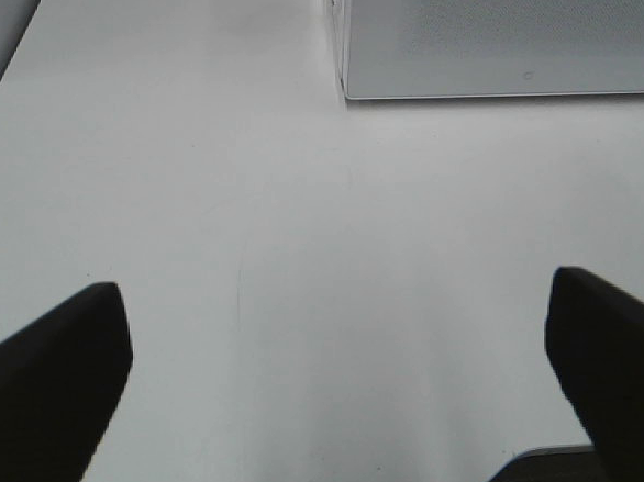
1. Estimate the camera's range to the microwave at pixel (425, 29).
46.9 cm
2. The gripper should point straight at the microwave at pixel (425, 29). How far must it move in each in-plane direction?
8.0 cm right, then 4.6 cm up
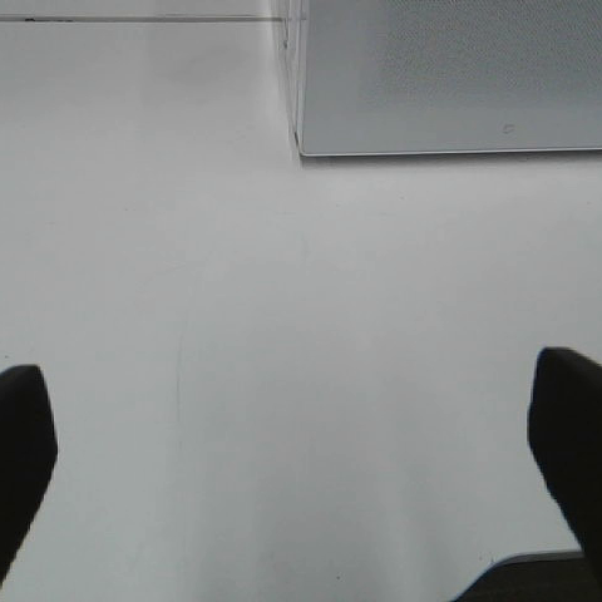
3. Estimate the camera's range to the microwave at pixel (391, 75).
46.9 cm
4. The gripper should point straight at the microwave at pixel (391, 75). How far must it move in each in-plane direction?
8.0 cm right, then 4.6 cm up
